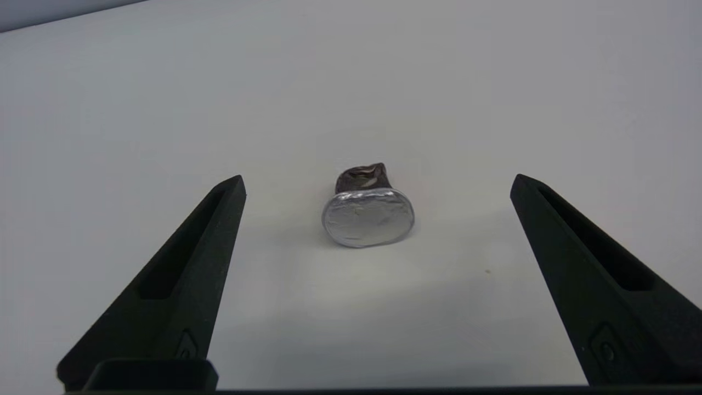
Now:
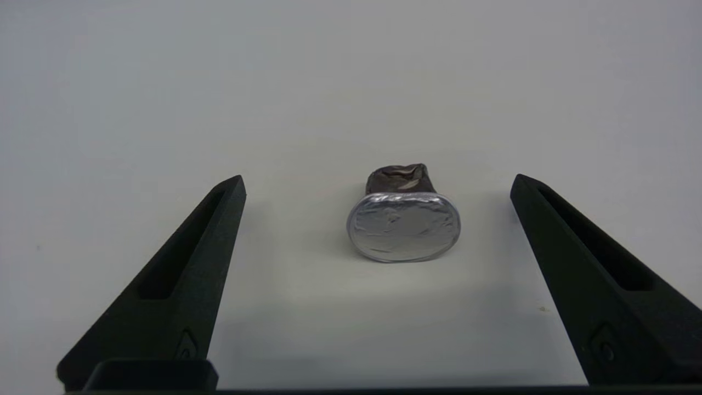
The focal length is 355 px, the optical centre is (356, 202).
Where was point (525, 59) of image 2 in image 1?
[467, 60]
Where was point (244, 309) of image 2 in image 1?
[246, 298]
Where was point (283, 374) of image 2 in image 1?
[283, 348]
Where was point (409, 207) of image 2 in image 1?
[370, 201]
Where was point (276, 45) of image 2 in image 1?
[249, 66]
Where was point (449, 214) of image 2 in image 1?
[403, 203]
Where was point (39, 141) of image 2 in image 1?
[49, 172]
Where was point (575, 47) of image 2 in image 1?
[510, 45]
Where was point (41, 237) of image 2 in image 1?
[65, 256]
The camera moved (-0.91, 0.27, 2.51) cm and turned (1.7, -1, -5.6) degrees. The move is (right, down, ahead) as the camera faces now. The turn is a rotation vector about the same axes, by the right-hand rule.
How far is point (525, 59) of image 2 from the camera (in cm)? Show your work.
Match in image 1: (467, 60)
Lens distortion: small
With the camera's turn undone = (467, 60) rotated by (-1.7, 1, 5.6) degrees = (485, 83)
Disparity in x = 485 - 525 = -40 px
Pixels from centre = 485 - 356 = 129 px
Depth = (focal length × move right - pixels from centre × move ahead) / disparity = (355 × (-0.91) - 129 × 2.51) / (-40) = (-323.05 - 323.79) / (-40) = -646.84 / (-40) = 16.2 cm
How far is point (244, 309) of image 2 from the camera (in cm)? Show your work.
Match in image 1: (246, 298)
Lens distortion: small
With the camera's turn undone = (246, 298) rotated by (-1.7, 1, 5.6) degrees = (243, 298)
Disparity in y = 298 - 309 = -11 px
Pixels from centre = 298 - 202 = 96 px
Depth = (focal length × move down - pixels from centre × move ahead) / disparity = (355 × 0.27 - 96 × 2.51) / (-11) = (95.85 - 240.96) / (-11) = -145.11 / (-11) = 13.2 cm
